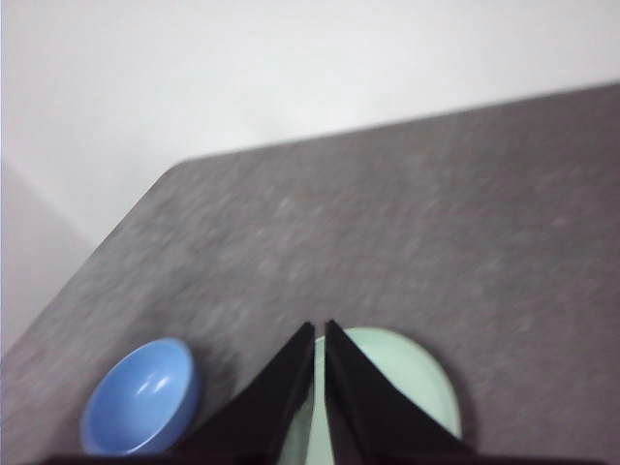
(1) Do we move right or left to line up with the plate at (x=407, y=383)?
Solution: Right.
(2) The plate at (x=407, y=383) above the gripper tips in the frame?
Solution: No.
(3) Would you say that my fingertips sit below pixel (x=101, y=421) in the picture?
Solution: No.
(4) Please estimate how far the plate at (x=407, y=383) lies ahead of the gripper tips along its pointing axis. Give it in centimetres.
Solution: About 22.7 cm.
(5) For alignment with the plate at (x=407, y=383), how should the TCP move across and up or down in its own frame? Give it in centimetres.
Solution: 8.3 cm right; 20.9 cm down.
